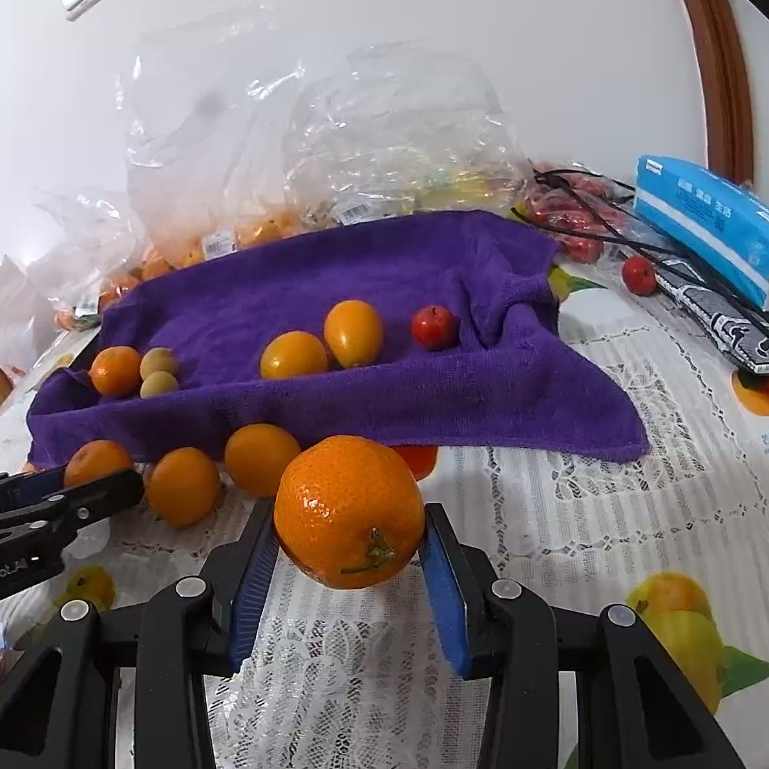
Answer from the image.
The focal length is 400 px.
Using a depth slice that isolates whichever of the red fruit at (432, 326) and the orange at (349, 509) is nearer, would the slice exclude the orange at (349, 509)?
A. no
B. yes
A. no
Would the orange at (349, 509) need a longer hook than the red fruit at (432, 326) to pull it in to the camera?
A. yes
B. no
B. no
